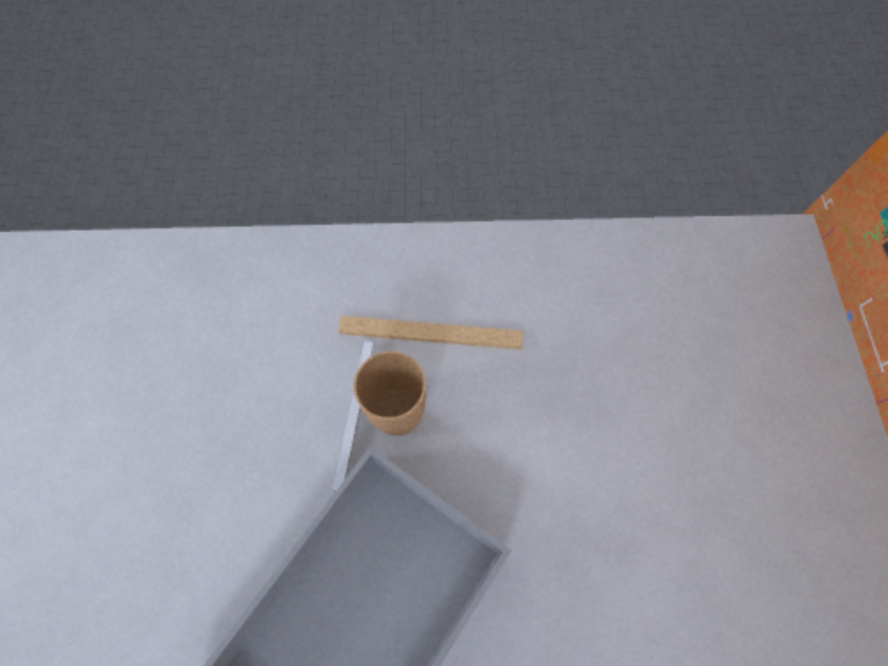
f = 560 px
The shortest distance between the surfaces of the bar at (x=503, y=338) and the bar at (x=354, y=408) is 0.4 inches.
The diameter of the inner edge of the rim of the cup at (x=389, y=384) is 2.4 inches.
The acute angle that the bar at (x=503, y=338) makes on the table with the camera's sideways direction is 5°.
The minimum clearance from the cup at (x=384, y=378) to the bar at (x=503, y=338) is 2.2 inches.
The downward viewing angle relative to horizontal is 67°.
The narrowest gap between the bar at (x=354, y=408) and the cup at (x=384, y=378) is 0.4 inches.
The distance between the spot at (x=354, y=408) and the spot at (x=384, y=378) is 1.9 inches.
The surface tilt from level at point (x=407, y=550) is 0°.
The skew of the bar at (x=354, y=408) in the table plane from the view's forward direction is 8°.
